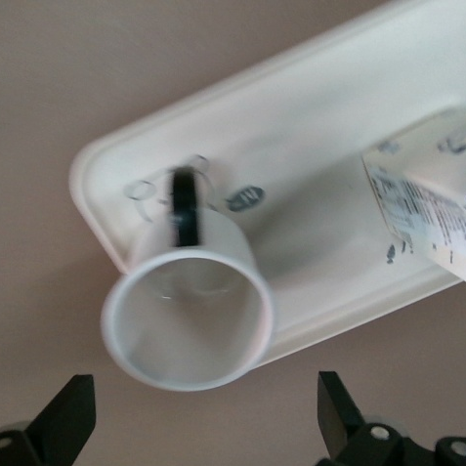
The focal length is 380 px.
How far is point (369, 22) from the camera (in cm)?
23.9
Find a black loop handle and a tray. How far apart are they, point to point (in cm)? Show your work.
Black loop handle: pixel (185, 192), depth ≈ 21.6 cm
Tray: pixel (274, 137), depth ≈ 26.2 cm
Gap across the image ≈ 7.1 cm
Depth gap = 26.2 - 21.6 = 4.6 cm
Straight-line distance = √(gap across the image² + depth gap²) = √(7.1² + 4.6²) = 8.5 cm
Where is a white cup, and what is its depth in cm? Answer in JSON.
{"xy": [189, 317], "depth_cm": 28.3}
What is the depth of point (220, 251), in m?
0.204
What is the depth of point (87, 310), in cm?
30.1
